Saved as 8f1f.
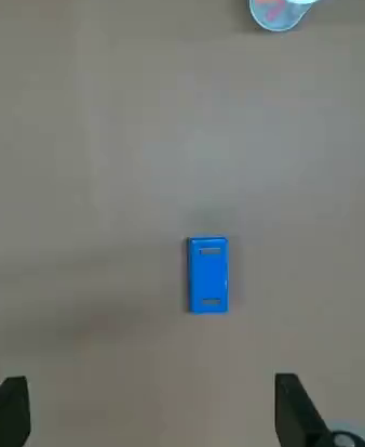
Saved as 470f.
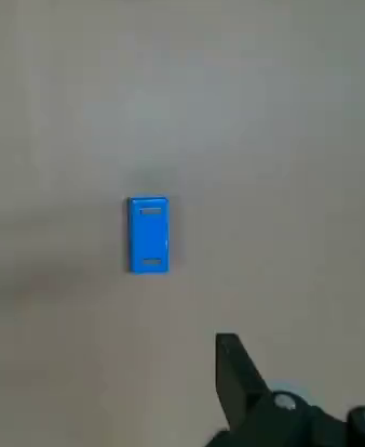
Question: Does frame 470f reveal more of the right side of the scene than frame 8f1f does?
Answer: yes

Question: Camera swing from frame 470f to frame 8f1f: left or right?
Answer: left

